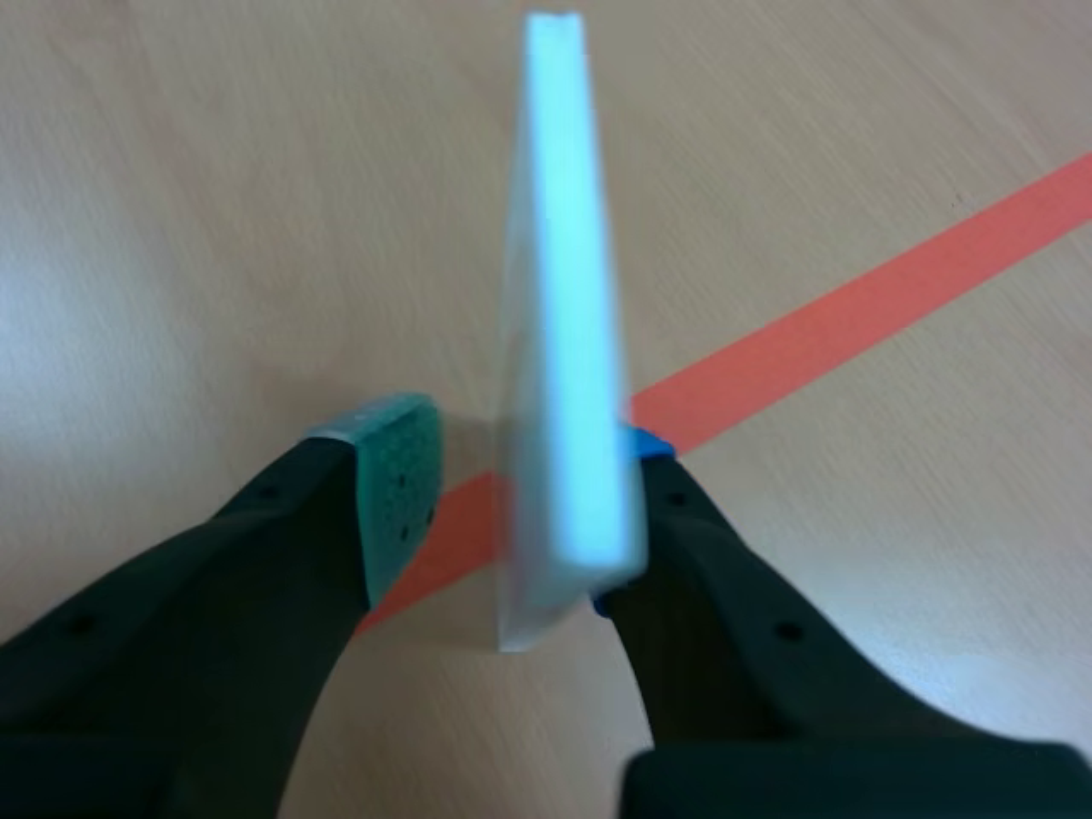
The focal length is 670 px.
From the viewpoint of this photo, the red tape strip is 18 centimeters away.
